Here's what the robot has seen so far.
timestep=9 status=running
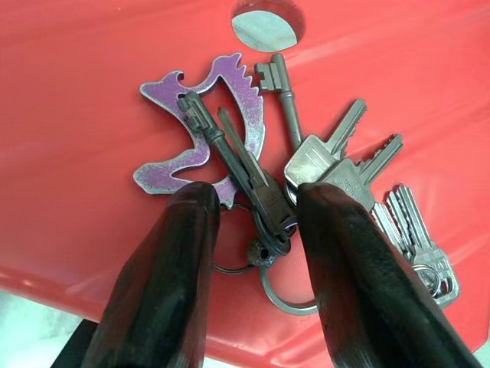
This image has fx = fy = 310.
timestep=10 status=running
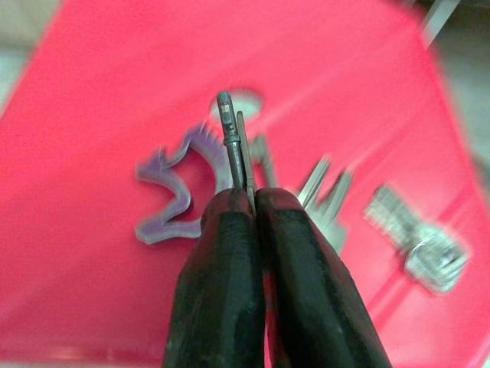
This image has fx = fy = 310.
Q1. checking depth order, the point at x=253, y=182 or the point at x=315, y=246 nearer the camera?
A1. The point at x=315, y=246

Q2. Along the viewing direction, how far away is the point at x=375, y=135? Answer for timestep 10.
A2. 15.9 cm

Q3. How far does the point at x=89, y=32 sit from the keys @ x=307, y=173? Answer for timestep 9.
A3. 9.8 cm

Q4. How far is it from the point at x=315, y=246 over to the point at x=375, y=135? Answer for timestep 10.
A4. 11.6 cm

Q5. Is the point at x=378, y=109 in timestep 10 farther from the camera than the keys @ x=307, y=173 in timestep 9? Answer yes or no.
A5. Yes

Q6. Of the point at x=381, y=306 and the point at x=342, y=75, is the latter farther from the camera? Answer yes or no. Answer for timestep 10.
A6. Yes

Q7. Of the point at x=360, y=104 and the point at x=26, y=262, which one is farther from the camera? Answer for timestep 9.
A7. The point at x=360, y=104

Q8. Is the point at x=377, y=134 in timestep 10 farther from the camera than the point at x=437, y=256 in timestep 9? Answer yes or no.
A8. Yes

